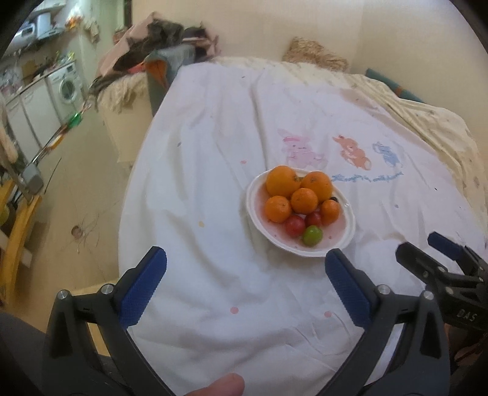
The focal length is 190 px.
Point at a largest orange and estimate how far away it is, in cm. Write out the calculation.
Location: (282, 180)
Edge pixels: (266, 179), (299, 183)
Apparent size = sqrt((299 - 266)^2 + (183 - 179)^2) = 33 px
Actual size ≈ 5.8 cm
Depth = focal length * actual size / apparent size = 190 * 5.8 / 33 = 33.4 cm
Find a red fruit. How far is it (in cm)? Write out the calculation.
Location: (295, 227)
Edge pixels: (287, 218), (302, 233)
Apparent size = sqrt((302 - 287)^2 + (233 - 218)^2) = 21 px
Actual size ≈ 3.2 cm
Depth = focal length * actual size / apparent size = 190 * 3.2 / 21 = 29.0 cm
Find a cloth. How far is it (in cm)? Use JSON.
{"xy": [238, 304], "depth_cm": 20.6}
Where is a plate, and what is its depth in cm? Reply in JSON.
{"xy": [338, 234], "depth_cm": 28.9}
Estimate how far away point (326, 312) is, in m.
0.200
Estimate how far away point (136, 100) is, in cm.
61.8
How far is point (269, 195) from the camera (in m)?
0.339
